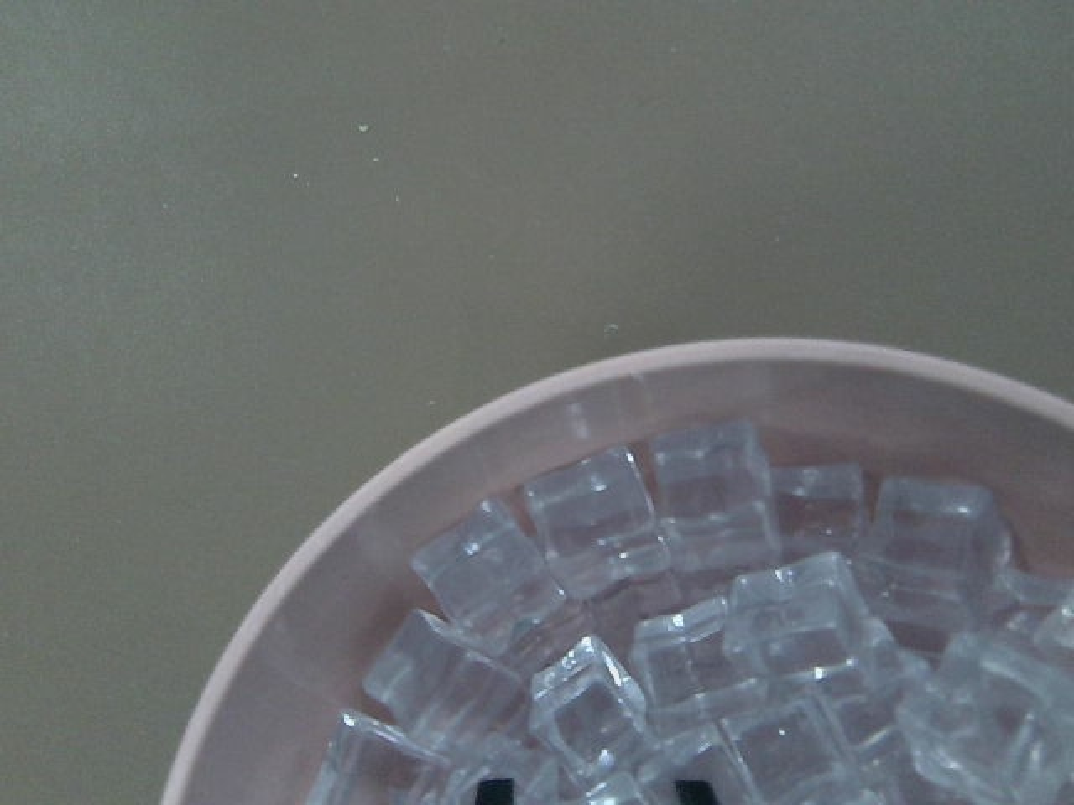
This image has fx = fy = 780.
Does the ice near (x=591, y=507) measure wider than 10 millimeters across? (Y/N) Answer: Y
